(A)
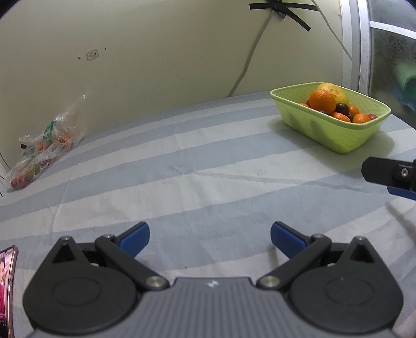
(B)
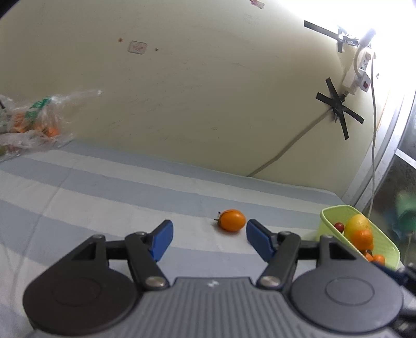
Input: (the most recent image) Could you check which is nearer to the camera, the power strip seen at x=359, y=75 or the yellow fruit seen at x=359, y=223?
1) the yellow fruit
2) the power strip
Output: 1
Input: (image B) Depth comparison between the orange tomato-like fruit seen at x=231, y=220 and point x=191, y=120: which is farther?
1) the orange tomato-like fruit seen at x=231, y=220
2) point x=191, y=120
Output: 2
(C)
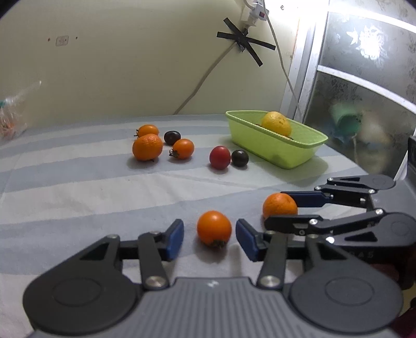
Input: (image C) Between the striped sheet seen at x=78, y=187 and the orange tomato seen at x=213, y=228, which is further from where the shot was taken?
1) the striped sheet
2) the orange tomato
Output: 1
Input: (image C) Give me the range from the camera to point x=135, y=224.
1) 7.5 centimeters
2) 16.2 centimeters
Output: 2
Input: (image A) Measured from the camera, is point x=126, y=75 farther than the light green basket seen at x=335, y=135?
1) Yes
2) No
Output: 1
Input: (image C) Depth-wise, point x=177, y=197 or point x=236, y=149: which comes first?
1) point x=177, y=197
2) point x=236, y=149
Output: 1
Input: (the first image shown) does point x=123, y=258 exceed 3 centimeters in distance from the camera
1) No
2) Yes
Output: 2
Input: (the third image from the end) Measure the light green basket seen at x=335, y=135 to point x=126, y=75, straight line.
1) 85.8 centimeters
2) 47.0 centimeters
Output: 2
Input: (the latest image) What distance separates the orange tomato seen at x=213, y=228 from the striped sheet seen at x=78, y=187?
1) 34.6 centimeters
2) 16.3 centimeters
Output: 2
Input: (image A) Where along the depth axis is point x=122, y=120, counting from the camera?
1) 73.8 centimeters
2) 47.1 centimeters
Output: 2
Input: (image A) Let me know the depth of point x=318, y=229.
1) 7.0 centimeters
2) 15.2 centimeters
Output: 2
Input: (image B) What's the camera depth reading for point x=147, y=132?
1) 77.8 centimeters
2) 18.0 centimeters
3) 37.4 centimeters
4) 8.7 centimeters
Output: 3
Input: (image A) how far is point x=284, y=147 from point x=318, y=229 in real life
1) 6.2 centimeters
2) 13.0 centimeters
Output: 2
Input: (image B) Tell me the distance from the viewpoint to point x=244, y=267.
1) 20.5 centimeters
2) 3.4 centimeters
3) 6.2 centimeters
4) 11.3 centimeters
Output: 1
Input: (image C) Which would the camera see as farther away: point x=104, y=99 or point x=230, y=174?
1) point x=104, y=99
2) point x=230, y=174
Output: 1
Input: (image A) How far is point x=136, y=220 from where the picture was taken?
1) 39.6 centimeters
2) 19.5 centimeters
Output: 2
